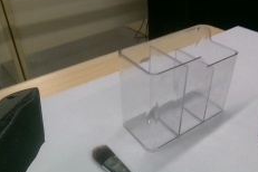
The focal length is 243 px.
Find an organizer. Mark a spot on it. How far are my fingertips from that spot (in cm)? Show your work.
Where the fingertips would meet: pixel (148, 97), depth ≈ 11.4 cm
Organizer: pixel (178, 90), depth ≈ 24.0 cm
Ahead = object depth − fingertip depth = 24.0 − 11.4 = 12.6 cm
Right of the fingertips ≈ 4.0 cm
Down from the fingertips ≈ 0.2 cm
Total distance = √(ahead² + right² + down²) = √(12.6² + 4.0² + 0.2²) = 13.2 cm
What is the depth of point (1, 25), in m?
1.269
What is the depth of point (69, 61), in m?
1.825
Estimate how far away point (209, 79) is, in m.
0.263
